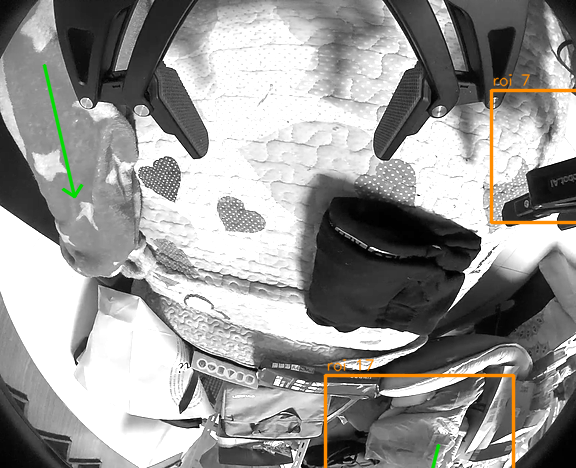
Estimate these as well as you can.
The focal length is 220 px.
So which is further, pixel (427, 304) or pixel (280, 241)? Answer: pixel (280, 241)
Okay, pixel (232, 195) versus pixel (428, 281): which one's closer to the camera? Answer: pixel (428, 281)
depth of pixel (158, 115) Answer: 7.1 cm
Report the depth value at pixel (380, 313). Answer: 24.9 cm
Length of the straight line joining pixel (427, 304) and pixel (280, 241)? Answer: 19.6 cm
